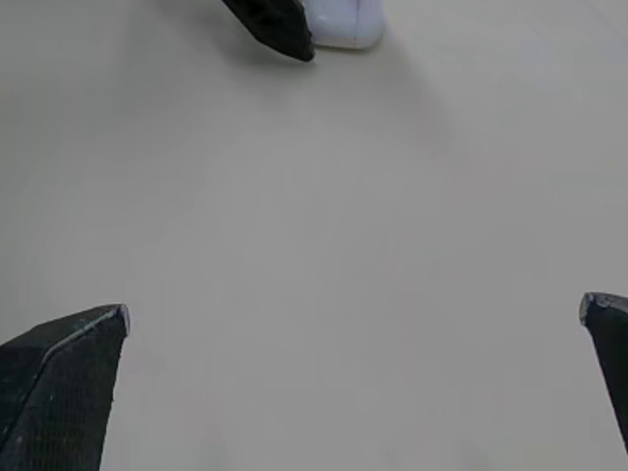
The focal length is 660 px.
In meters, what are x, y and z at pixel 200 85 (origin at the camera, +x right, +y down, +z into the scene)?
(-0.056, -0.074, 0.326)

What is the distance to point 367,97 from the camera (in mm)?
335

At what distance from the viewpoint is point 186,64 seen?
33.6cm

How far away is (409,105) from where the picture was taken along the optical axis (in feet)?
1.098

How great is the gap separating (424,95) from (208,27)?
12.1cm

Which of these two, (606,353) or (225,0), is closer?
(606,353)

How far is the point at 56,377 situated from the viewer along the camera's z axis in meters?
0.075

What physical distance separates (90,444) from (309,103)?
261mm

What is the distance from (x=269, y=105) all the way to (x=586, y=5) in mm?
237

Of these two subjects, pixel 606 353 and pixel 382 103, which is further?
pixel 382 103

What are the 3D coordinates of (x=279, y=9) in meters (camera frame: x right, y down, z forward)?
(-0.017, -0.107, 0.315)

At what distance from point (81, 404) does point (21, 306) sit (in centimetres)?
16.8

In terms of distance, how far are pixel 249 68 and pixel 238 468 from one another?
0.691 ft

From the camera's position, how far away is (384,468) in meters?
0.207

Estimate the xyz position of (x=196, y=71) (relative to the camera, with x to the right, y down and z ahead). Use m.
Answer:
(-0.059, -0.082, 0.333)

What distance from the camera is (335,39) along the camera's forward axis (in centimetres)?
34.7

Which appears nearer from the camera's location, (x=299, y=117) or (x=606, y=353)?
(x=606, y=353)

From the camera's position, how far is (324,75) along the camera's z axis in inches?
13.54

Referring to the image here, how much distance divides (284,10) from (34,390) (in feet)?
0.906

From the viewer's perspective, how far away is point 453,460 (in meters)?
0.210

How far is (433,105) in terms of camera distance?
1.106 ft
